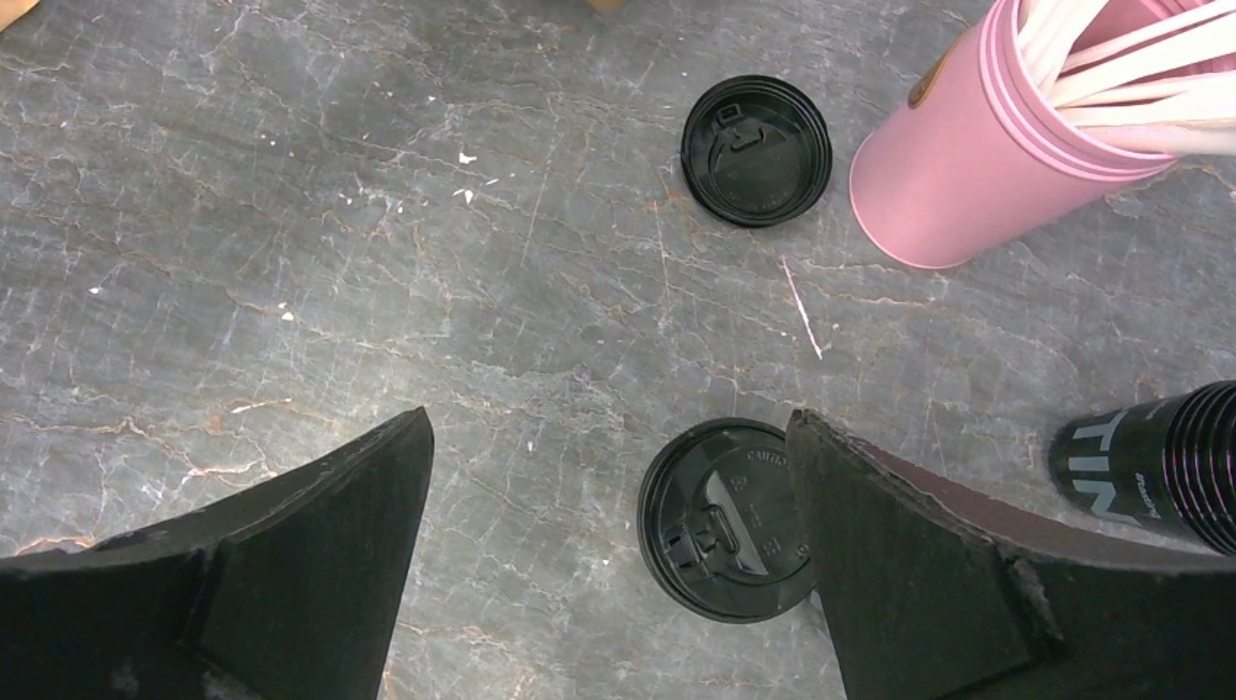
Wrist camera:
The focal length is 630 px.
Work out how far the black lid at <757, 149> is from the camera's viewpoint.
39.4 cm
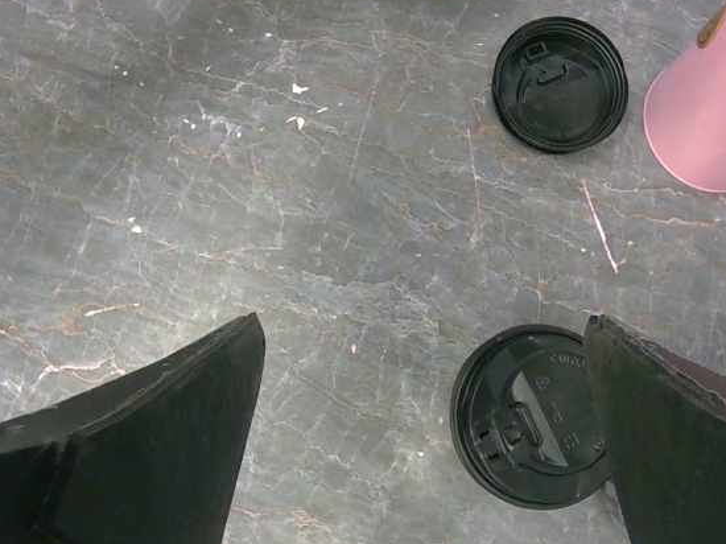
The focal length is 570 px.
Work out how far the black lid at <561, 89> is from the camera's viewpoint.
39.4 cm
